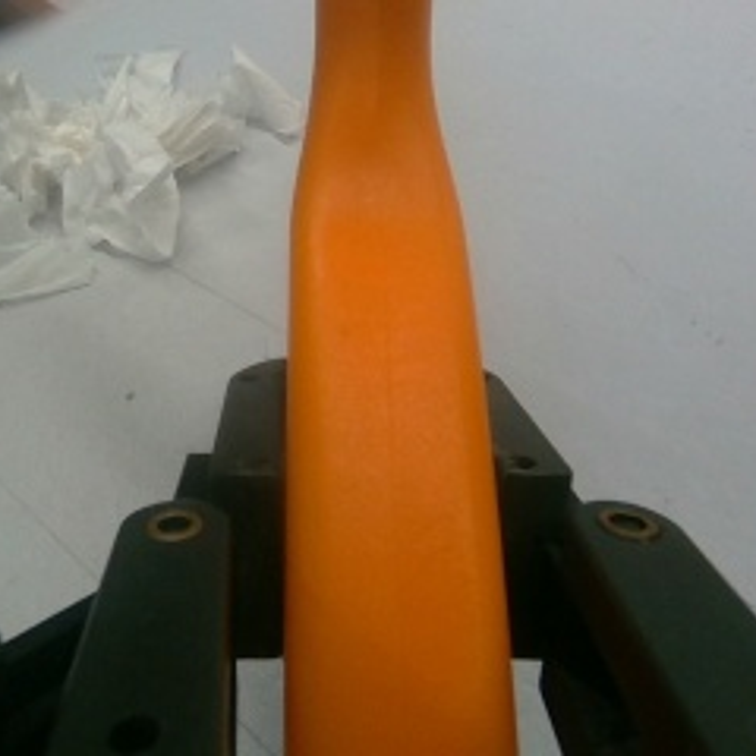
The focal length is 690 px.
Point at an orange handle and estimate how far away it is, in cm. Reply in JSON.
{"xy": [398, 685], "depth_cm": 6.6}
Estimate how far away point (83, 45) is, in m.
0.37
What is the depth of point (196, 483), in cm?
8.7
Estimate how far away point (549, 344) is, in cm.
20.7
